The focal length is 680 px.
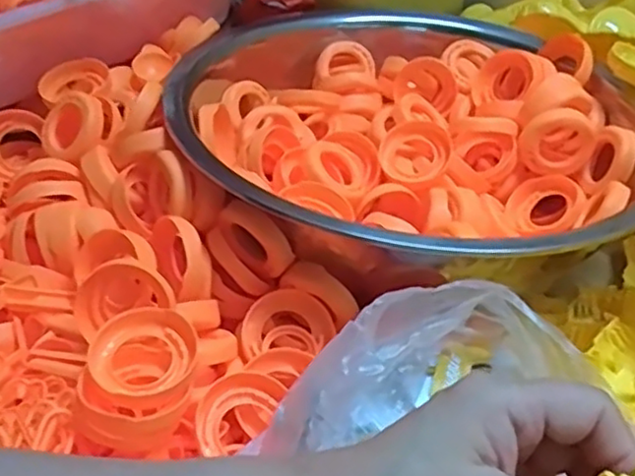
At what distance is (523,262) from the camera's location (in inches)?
17.92

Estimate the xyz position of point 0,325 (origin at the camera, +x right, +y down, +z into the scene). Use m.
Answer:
(-0.192, 0.053, 0.406)

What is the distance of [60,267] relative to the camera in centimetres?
44.4

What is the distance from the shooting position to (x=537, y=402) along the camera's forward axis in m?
0.238

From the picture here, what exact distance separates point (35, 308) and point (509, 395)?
0.310m

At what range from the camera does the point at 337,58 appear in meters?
0.660

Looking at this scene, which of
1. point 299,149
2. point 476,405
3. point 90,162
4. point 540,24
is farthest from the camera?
point 540,24

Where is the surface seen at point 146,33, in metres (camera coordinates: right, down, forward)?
(-0.164, -0.195, 0.645)

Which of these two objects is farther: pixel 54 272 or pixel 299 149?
pixel 299 149

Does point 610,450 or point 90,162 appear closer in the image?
point 610,450

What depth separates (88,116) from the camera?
49.3 centimetres

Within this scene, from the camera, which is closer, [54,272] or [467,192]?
[54,272]

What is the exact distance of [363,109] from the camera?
63.5cm

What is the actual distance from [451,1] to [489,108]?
242 mm

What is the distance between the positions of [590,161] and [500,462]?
0.387m

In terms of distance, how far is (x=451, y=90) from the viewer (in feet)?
2.063

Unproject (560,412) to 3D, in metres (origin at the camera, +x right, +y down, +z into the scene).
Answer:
(0.085, 0.061, 0.239)

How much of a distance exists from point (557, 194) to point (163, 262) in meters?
0.325

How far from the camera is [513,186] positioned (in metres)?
0.574

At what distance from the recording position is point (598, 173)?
0.558 meters

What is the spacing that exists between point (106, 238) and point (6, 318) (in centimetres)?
7.8

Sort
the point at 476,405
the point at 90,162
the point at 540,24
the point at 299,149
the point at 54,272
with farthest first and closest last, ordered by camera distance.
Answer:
the point at 540,24 > the point at 299,149 > the point at 90,162 > the point at 54,272 > the point at 476,405
